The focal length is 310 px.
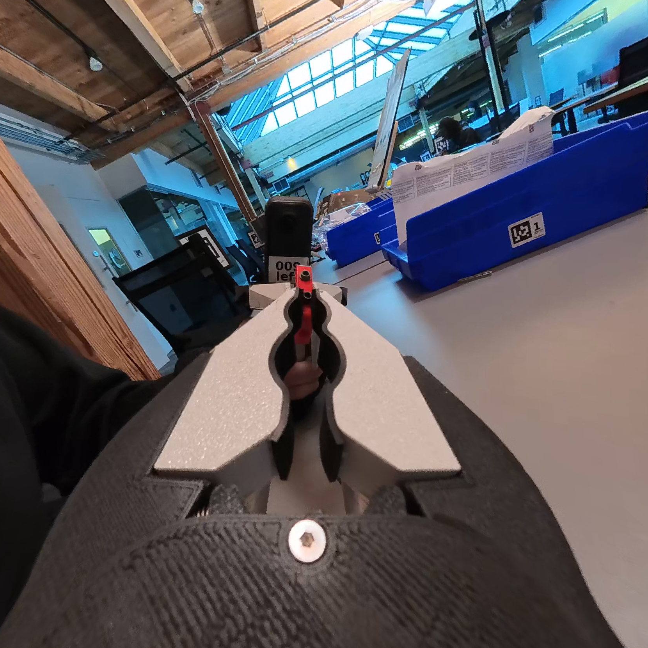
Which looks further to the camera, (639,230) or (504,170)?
(504,170)

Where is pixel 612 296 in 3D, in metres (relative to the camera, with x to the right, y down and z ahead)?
(0.231, -0.023, 0.267)

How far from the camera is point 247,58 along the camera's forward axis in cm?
444.2

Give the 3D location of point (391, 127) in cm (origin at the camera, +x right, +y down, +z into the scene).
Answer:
(23.7, -70.9, 114.4)

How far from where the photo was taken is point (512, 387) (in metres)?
0.22

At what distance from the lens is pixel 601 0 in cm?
458.0

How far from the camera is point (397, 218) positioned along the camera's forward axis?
524 mm

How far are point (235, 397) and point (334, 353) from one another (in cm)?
3.4

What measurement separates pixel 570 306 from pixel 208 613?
32.8 cm

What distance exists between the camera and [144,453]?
2.54 inches

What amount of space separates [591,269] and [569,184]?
0.418 ft

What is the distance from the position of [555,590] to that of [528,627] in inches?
0.43

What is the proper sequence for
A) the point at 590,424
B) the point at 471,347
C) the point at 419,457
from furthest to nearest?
the point at 471,347 → the point at 590,424 → the point at 419,457

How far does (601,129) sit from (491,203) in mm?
192

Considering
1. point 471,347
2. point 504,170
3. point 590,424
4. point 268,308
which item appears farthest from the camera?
point 504,170

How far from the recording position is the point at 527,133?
47.9cm

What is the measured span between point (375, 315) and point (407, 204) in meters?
0.20

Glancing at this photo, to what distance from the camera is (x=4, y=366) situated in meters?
0.27

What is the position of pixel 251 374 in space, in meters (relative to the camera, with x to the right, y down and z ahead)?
(-0.020, 0.014, 0.086)

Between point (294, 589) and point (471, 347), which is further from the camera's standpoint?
point (471, 347)

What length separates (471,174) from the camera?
49.5 centimetres

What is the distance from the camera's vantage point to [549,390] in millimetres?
206

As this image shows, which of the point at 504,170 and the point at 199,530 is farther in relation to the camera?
the point at 504,170
